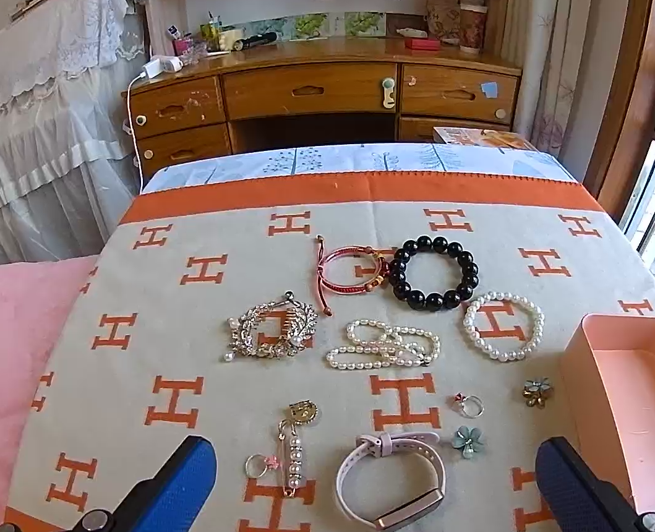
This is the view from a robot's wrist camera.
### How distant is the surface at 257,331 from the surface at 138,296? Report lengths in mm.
149 mm

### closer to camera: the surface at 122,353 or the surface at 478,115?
The surface at 122,353

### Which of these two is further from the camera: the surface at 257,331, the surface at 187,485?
The surface at 257,331

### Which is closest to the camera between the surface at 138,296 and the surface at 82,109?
The surface at 138,296

